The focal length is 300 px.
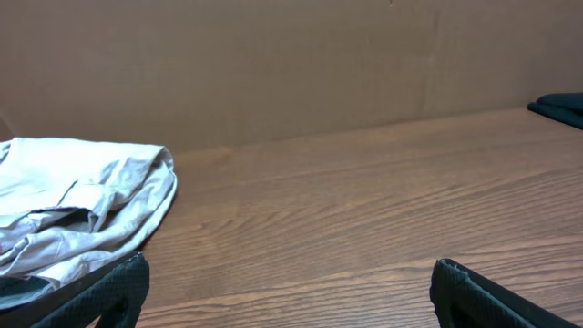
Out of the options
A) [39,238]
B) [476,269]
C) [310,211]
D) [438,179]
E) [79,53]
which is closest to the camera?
[39,238]

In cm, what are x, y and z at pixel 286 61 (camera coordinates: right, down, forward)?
(-1.1, -19.2, 55.1)

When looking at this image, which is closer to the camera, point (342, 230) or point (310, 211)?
point (342, 230)

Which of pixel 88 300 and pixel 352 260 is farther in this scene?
pixel 352 260

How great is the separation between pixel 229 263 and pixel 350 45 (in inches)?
17.39

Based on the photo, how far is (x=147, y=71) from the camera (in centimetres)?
51.9

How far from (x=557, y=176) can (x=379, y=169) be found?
0.835 feet

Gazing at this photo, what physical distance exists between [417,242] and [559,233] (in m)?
0.161

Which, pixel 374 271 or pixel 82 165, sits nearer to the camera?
pixel 374 271

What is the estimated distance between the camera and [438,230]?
35.2 cm

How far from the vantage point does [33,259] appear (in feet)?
0.785

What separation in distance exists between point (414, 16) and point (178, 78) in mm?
454

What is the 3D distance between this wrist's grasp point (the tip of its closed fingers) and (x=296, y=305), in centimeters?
20.9

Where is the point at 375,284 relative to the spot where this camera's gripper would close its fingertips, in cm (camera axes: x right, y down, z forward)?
(8.4, 8.5, 19.8)

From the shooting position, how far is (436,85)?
63.2 centimetres

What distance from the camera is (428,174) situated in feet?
1.514

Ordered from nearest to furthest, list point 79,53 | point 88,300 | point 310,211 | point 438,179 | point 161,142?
point 88,300 → point 310,211 → point 438,179 → point 79,53 → point 161,142

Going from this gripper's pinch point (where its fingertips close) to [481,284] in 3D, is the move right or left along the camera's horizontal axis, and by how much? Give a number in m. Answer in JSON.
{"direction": "right", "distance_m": 0.048}

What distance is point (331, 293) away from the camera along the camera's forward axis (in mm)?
287

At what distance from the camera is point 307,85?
0.580m

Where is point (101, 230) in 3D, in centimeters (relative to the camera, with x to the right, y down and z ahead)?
(-21.3, 7.4, 32.8)

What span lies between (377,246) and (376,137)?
312mm

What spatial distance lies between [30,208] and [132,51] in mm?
312

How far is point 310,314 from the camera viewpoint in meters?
0.270

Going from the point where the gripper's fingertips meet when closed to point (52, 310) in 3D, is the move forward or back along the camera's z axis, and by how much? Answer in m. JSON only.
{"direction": "back", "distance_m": 0.036}

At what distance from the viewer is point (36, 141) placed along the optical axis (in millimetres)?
433

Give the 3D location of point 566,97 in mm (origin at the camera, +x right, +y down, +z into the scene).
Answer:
(599, -148, 641)
